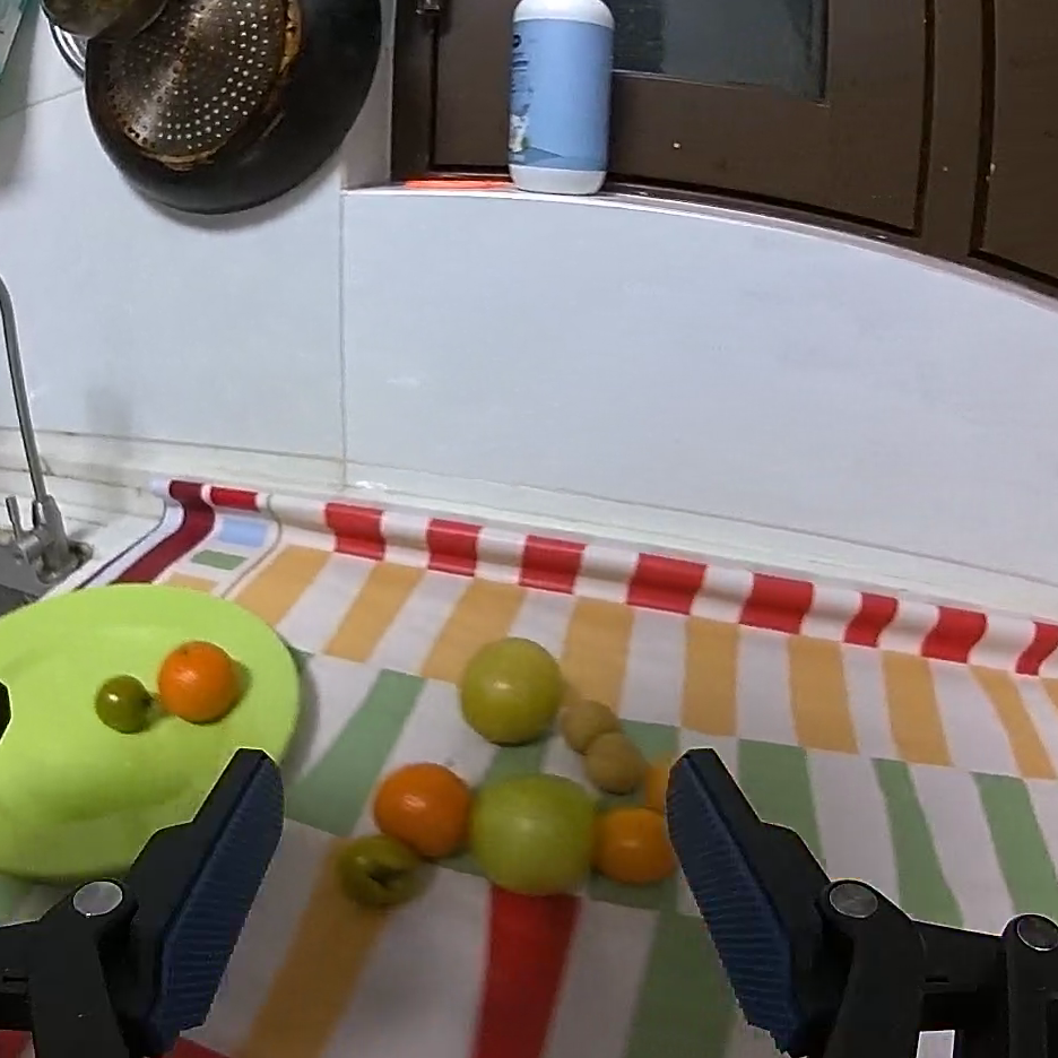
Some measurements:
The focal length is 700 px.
How wide is the orange at pixel column 423, row 799 where the fingers would close on it, in m? Reply in plain English. -> A gripper closing on the orange at pixel column 423, row 799 needs an opening of about 0.038 m.
the yellow-green fruit at pixel column 511, row 687, width
Use m. Reply in plain English. -> The breadth of the yellow-green fruit at pixel column 511, row 687 is about 0.047 m.
From where this photo was taken, how far away is the orange at pixel column 423, row 799, in m? Reply in plain English. -> From where the picture was taken, the orange at pixel column 423, row 799 is about 0.258 m away.
Distance, the large green apple at pixel column 530, row 825 to the orange at pixel column 423, row 799, in m? Reply in plain English. -> The 3D distance between the large green apple at pixel column 530, row 825 and the orange at pixel column 423, row 799 comes to 0.044 m.
